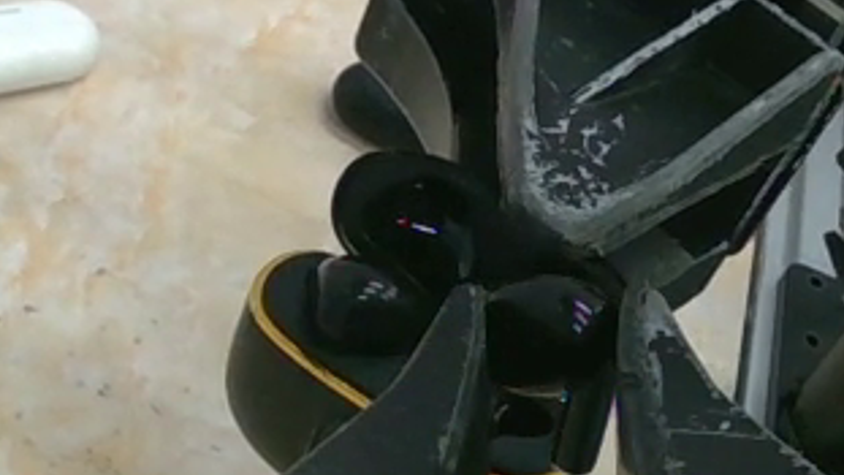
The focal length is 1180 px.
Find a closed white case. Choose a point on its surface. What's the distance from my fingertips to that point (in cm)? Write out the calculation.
Where the fingertips would meet: at (559, 321), depth ≈ 14.9 cm
Closed white case: at (9, 47), depth ≈ 45.6 cm
Forward = object depth − fingertip depth = 45.6 − 14.9 = 30.7 cm
Right of the fingertips ≈ -21.5 cm
Down from the fingertips ≈ -6.7 cm
Straight-line distance = √(forward² + right² + down²) = √(30.7² + (-21.5)² + (-6.7)²) = 38.1 cm
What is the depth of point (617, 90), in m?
0.204
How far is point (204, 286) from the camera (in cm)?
43.8
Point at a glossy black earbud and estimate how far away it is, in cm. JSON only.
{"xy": [573, 329], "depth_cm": 14.8}
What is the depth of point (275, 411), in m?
0.169
